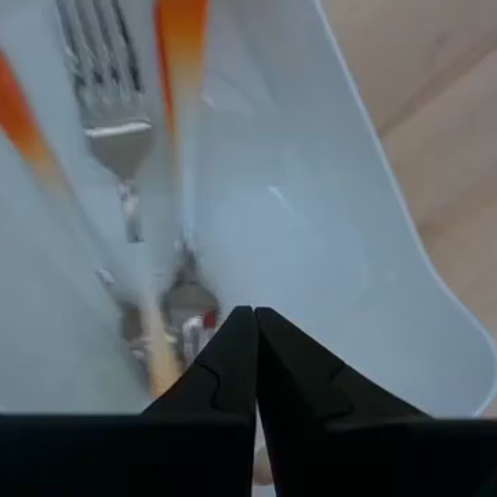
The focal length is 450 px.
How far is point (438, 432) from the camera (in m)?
0.035
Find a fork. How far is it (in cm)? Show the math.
Pixel: (100, 54)
Endpoints: (81, 125), (144, 110)
Size in the image = √((144 − 81)² + (125 − 110)²) = 65 px
True size ≈ 2.5 cm
Distance from the camera = focal length × true size / size in the image = 450 × 2.5 / 65 = 17.3 cm
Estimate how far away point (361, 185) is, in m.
0.202
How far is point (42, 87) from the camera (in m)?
0.169
